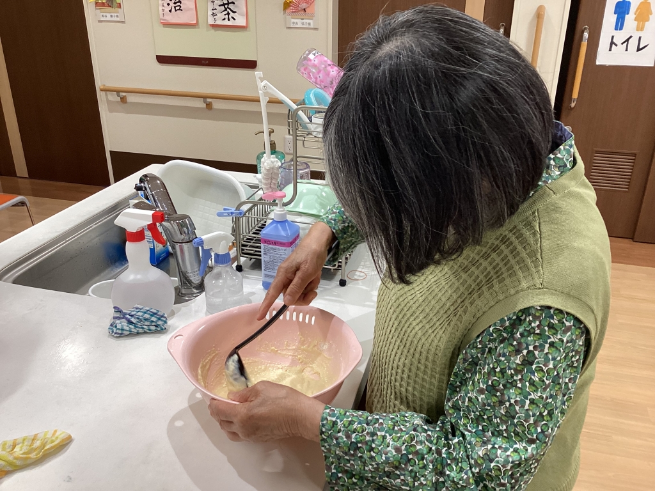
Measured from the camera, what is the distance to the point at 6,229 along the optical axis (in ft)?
11.4

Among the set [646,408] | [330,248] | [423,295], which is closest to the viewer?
[423,295]

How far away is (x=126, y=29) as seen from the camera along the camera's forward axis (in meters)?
3.55

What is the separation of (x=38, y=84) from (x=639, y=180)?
438 centimetres

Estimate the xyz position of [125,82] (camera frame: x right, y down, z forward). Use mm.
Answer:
(-1474, -1189, 3693)

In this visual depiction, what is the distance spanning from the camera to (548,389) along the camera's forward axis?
545 mm

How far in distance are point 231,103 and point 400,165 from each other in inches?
127

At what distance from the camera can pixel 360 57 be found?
1.93 ft

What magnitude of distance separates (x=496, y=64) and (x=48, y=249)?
1.26 meters

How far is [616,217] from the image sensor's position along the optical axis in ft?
11.0

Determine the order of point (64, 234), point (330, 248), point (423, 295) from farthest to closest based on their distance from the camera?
point (64, 234) > point (330, 248) > point (423, 295)

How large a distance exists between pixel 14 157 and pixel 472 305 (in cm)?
466

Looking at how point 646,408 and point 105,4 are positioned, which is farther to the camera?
point 105,4

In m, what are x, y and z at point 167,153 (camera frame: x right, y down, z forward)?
(-1.22, -0.70, 3.86)

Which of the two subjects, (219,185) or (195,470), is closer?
(195,470)

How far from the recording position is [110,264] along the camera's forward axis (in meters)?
1.54

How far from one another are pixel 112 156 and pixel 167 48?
1.00 meters

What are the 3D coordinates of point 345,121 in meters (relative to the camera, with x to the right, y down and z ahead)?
(0.02, -0.14, 0.58)

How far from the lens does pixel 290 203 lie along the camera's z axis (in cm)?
119

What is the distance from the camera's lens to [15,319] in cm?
108

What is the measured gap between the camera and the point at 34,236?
1.41 metres

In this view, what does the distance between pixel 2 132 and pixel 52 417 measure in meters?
4.21

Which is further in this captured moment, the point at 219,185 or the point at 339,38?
the point at 339,38
